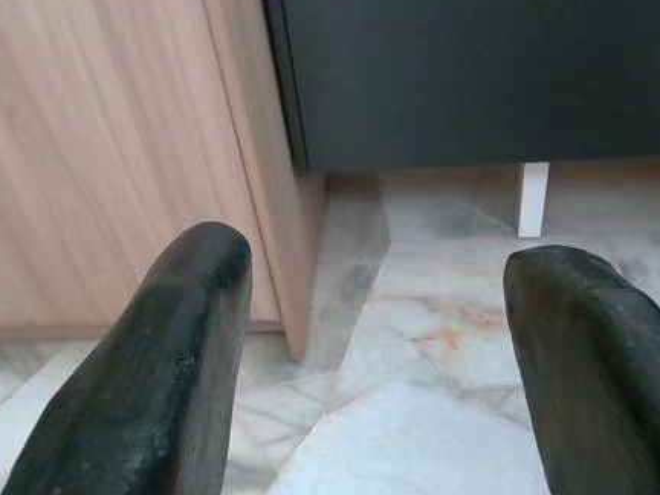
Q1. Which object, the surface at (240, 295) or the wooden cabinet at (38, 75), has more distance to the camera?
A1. the wooden cabinet at (38, 75)

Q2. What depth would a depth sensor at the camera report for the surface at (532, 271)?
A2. about 0.10 m

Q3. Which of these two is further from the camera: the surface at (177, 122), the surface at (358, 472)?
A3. the surface at (358, 472)

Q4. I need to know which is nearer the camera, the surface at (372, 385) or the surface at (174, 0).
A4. the surface at (174, 0)

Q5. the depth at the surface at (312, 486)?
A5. about 0.77 m

